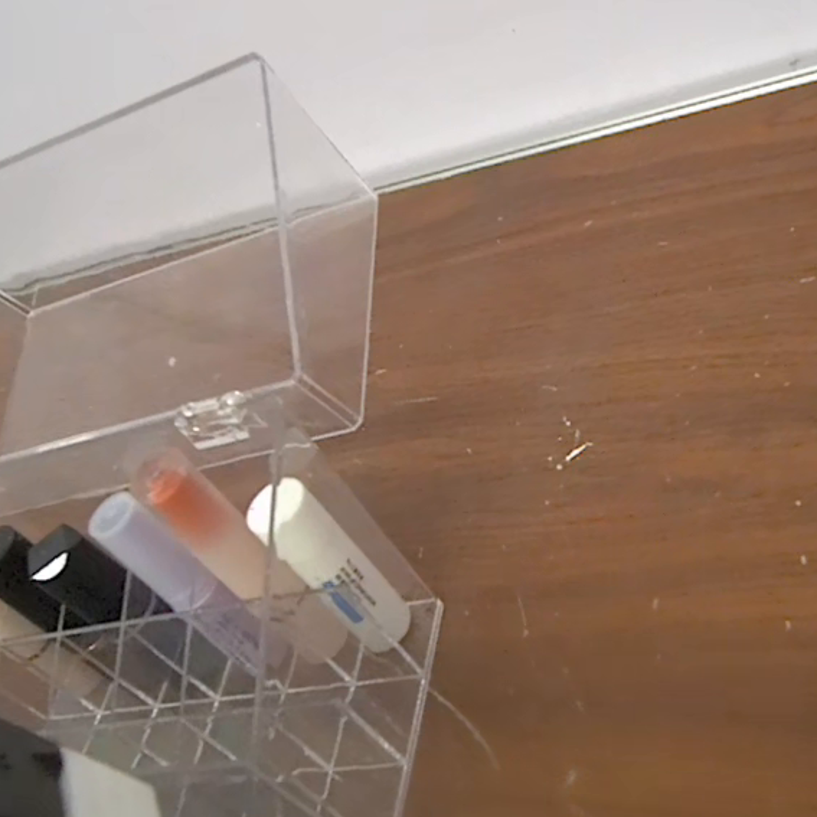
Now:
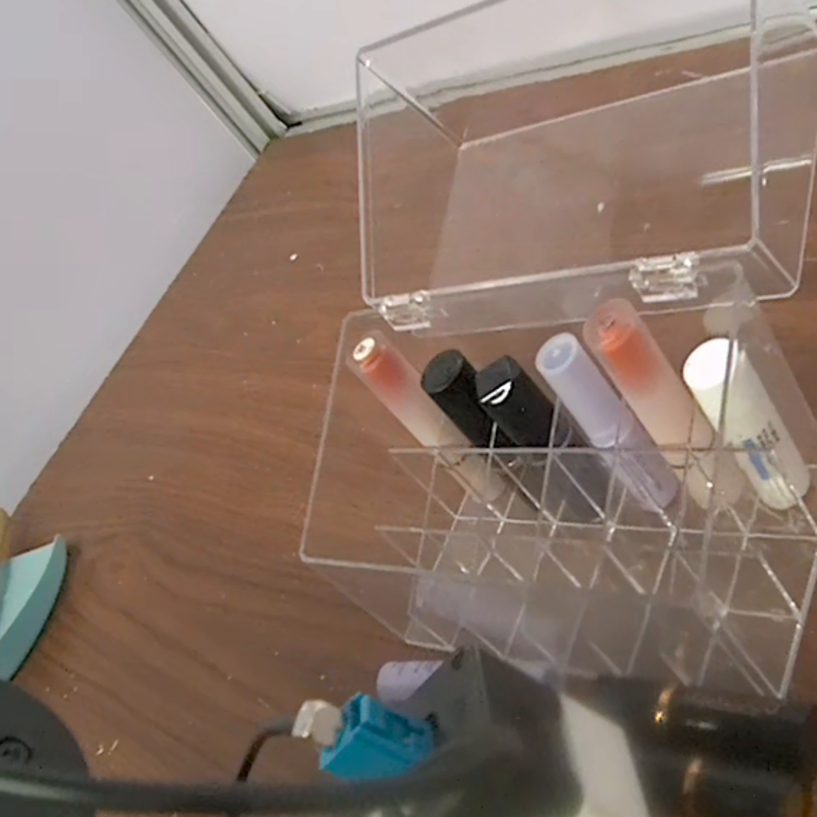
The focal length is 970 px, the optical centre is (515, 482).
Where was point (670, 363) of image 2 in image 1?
[234, 509]
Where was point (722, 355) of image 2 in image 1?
[285, 494]
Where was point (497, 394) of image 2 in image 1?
[51, 568]
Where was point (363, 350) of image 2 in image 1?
out of view
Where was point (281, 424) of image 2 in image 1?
out of view
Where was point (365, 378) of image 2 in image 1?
out of view
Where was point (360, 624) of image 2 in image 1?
out of view
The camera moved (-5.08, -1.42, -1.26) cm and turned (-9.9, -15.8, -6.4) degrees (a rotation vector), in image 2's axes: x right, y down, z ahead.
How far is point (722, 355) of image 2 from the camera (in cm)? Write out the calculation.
Same point in image 1: (285, 494)
Lens distortion: small
Corrected for the turn = (285, 494) rotated by (9.9, 15.8, 6.4) degrees = (565, 316)
Parallax in x = 565 - 722 = -157 px
Pixels from centre = 565 - 515 = 50 px
Depth = (focal length * move right - pixels from centre * move ahead) / parallax = (970 * (-5.08) - 50 * (-1.26)) / (-157) = (-4927.6 - (-63)) / (-157) = -4864.6 / (-157) = 31.0 cm
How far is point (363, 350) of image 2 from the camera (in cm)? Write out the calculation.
Same point in image 1: out of view, so can't triangulate
Depth ~ 39.4 cm
